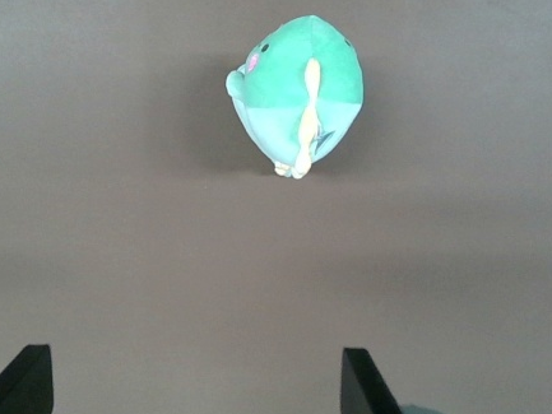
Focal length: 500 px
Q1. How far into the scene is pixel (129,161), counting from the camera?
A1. Around 57.2 cm

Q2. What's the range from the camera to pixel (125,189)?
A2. Around 58.0 cm

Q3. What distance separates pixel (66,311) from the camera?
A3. Around 61.3 cm

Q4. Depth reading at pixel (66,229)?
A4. Around 58.7 cm

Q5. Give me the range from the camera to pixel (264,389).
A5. Around 65.8 cm

